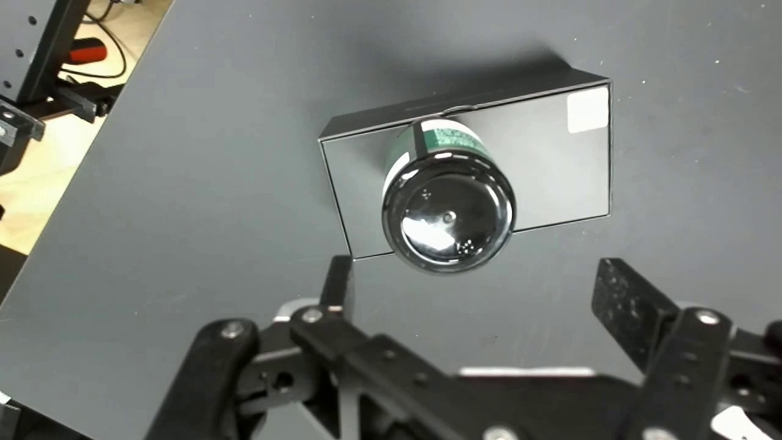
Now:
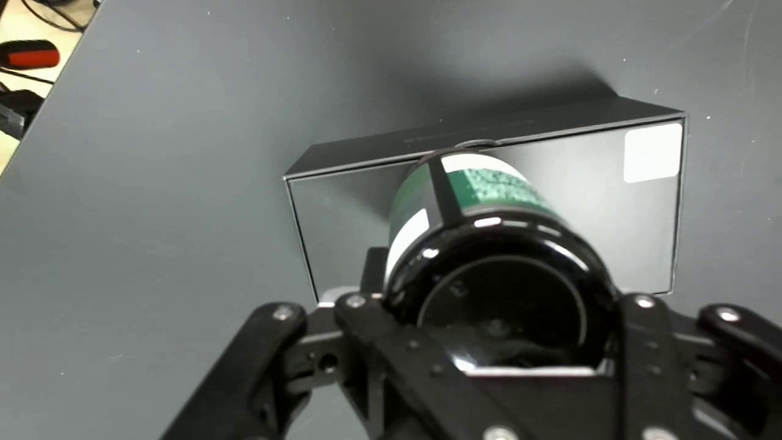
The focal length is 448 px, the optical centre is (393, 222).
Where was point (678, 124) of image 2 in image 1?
[605, 88]
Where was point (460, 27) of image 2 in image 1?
[446, 19]
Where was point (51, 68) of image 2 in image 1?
[102, 61]
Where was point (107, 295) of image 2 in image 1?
[172, 246]
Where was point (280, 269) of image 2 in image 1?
[310, 219]
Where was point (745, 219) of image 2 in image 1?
[677, 162]
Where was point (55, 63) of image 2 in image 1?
[104, 57]
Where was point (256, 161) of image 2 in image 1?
[289, 131]
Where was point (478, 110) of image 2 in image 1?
[462, 83]
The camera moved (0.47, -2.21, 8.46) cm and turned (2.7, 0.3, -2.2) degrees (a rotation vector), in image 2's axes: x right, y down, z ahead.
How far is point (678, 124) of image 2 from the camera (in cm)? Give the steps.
Same point in image 1: (605, 88)
Lens distortion: small
Without the rotation = (605, 88) rotated by (-2.7, -0.3, 2.2) degrees = (604, 119)
Disparity in x = 604 − 678 = -74 px
Pixels from centre = 604 − 393 = 211 px
Depth = (focal length × move right − pixels from centre × move ahead) ÷ disparity = (448 × 0.47 − 211 × 8.46) ÷ (-74) = (210.56 − 1785.06) ÷ (-74) = -1574.5 ÷ (-74) = 21.3 cm
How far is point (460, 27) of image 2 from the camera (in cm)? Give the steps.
Same point in image 1: (446, 19)
Lens distortion: small
Without the rotation = (446, 19) rotated by (-2.7, -0.3, 2.2) degrees = (450, 46)
Disparity in y = 46 − 27 = 19 px
Pixels from centre = 46 − 222 = -176 px
Depth = (focal length × move down − pixels from centre × move ahead) ÷ disparity = (448 × (-2.21) − (-176) × 8.46) ÷ 19 = (-990.08 − (-1488.96)) ÷ 19 = 498.88 ÷ 19 = 26.3 cm
